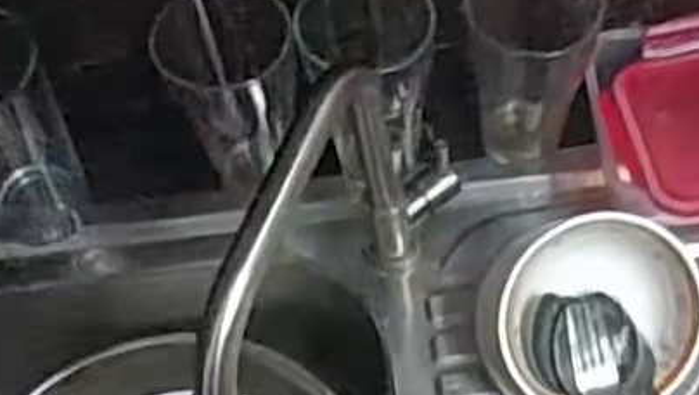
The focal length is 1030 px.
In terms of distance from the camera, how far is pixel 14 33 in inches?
23.93

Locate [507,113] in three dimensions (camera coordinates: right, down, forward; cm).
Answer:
(10.9, -5.7, 70.1)

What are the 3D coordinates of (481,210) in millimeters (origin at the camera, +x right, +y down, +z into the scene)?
(95, 9, 726)

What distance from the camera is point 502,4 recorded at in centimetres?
63.5

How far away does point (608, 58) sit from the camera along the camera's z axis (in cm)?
67.6

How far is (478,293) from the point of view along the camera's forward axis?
0.65 m

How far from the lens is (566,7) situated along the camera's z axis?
2.112 ft

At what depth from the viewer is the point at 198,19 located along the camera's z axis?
62.7cm

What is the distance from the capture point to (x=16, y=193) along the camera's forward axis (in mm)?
707

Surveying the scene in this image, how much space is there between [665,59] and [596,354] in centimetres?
21.2

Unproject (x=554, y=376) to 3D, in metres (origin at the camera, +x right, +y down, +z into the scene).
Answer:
(0.123, 0.107, 0.604)

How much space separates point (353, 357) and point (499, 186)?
185 mm

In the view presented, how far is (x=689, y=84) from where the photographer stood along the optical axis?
2.183 ft

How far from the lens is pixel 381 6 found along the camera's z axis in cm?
62.7
